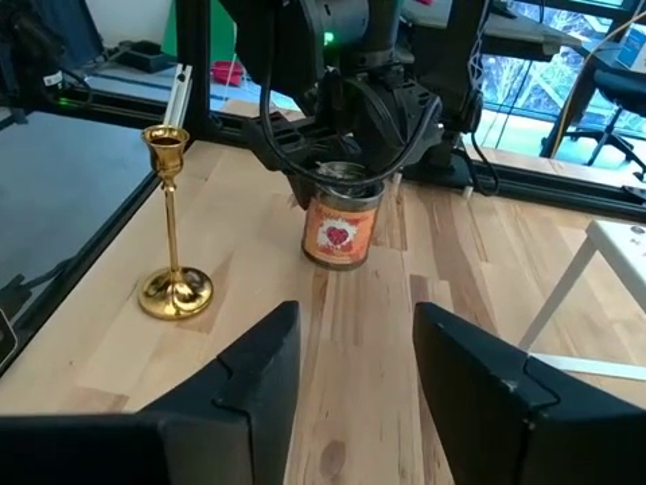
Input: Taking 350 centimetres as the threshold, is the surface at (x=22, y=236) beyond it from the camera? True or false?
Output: False.
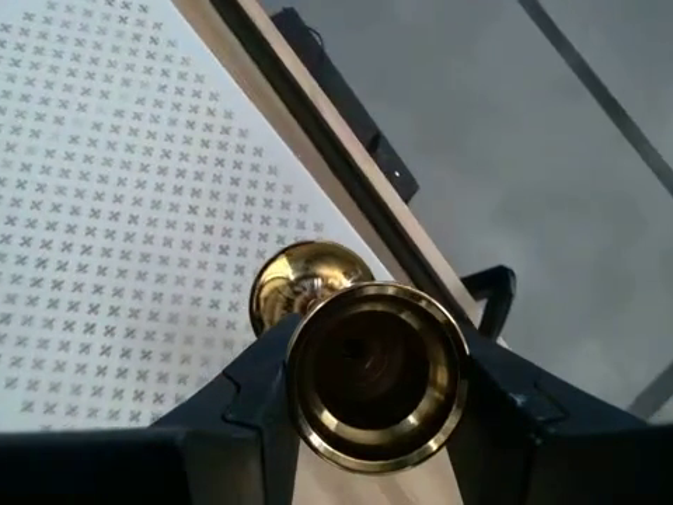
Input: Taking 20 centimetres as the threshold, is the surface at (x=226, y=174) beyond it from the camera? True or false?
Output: True.
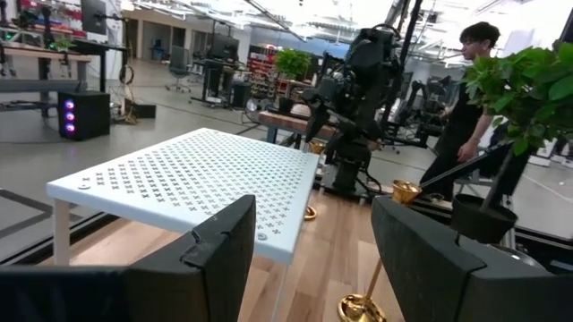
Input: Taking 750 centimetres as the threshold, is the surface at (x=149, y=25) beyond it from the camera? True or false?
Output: False.
